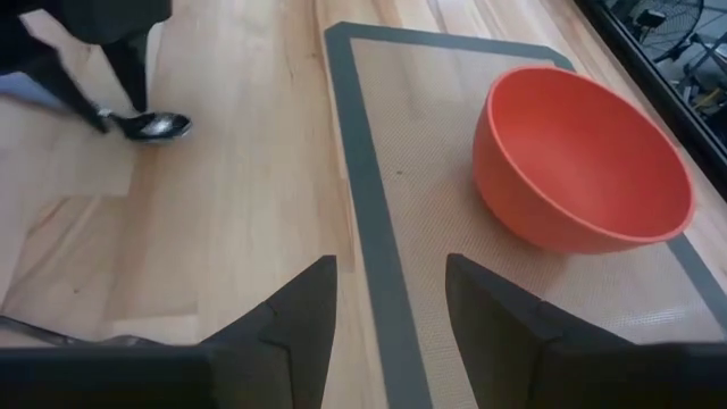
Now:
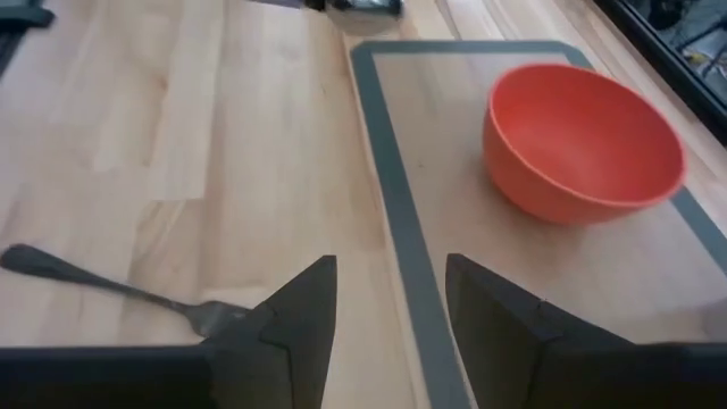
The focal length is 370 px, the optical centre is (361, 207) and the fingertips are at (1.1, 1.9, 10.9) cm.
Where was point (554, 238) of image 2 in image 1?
[545, 266]
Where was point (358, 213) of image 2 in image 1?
[323, 224]
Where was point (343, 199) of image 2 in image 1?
[306, 207]
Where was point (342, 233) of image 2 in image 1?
[302, 250]
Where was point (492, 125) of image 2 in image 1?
[488, 130]
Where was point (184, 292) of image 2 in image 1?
[84, 325]
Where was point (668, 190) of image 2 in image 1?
[680, 230]
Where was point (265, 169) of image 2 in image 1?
[211, 163]
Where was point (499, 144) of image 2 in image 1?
[495, 153]
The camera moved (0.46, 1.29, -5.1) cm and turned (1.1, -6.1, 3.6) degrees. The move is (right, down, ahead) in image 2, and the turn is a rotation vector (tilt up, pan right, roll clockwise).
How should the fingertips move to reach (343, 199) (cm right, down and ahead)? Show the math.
Match in image 1: (306, 207)
Lens distortion: small
Without the rotation = (306, 207) rotated by (-1.1, 6.1, -3.6) degrees = (346, 216)
Disparity in y = 216 − 199 = 17 px
Pixels from centre = 216 − 207 = 9 px
Depth = (focal length × move down − pixels from centre × move ahead) / disparity = (370 × 1.29 − 9 × (-5.1)) / 17 = (477.3 − (-45.9)) / 17 = 523.2 / 17 = 30.8 cm
Right of the camera = (x − centre x) × depth / focal length = (343 − 361) × 30.8 / 370 = -1.5 cm
Down from the camera = (y − centre y) × depth / focal length = (199 − 207) × 30.8 / 370 = -0.7 cm
From the fingertips = (right, down, depth) − fingertips = (-1.5, -0.7, 30.8) − (1.1, 1.9, 10.9) = (-2.6, -2.6, 19.9) cm
Is that point where the fingertips would close? no
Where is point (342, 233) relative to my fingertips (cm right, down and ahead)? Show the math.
Match in image 1: (302, 250)
Lens distortion: small
Without the rotation = (302, 250) rotated by (-1.1, 6.1, -3.6) degrees = (345, 259)
Disparity in y = 259 − 233 = 26 px
Pixels from centre = 259 − 207 = 52 px
Depth = (focal length × move down − pixels from centre × move ahead) / disparity = (370 × 1.29 − 52 × (-5.1)) / 26 = (477.3 − (-265.2)) / 26 = 742.5 / 26 = 28.6 cm
Right of the camera = (x − centre x) × depth / focal length = (342 − 361) × 28.6 / 370 = -1.5 cm
Down from the camera = (y − centre y) × depth / focal length = (233 − 207) × 28.6 / 370 = 2.0 cm
From the fingertips = (right, down, depth) − fingertips = (-1.5, 2.0, 28.6) − (1.1, 1.9, 10.9) = (-2.6, 0.1, 17.7) cm
Is that point where the fingertips would close? no
